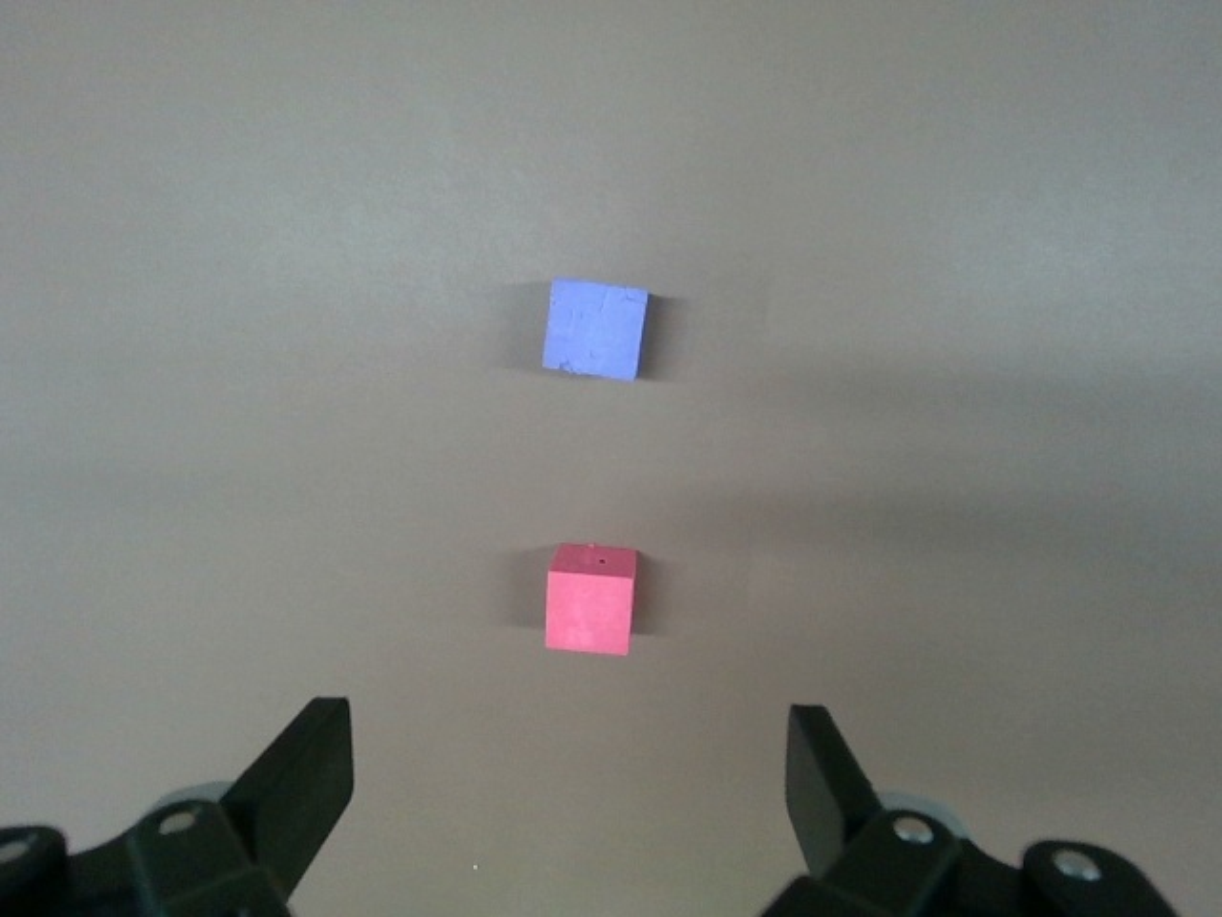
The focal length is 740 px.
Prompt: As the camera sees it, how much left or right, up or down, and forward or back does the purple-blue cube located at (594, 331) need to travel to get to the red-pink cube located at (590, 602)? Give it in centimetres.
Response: left by 0.4, down by 18.2, forward by 4.1

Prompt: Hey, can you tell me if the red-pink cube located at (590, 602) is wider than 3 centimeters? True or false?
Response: true

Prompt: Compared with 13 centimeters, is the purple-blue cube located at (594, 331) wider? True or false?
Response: false

